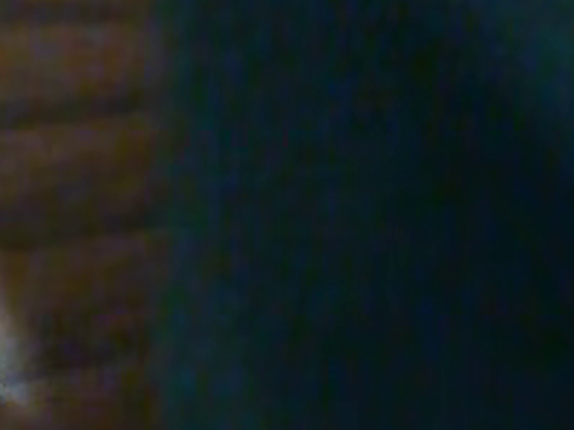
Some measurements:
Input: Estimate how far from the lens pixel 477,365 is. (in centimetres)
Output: 7.9cm
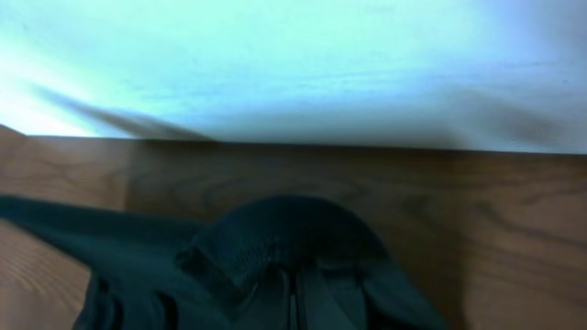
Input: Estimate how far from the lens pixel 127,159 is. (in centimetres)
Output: 66.0cm
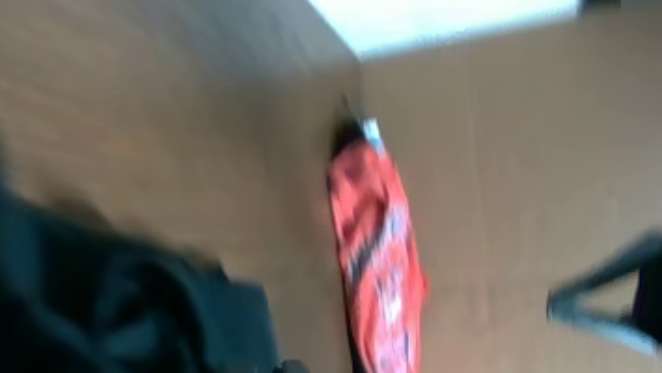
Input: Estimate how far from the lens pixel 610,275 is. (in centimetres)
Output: 33.9cm
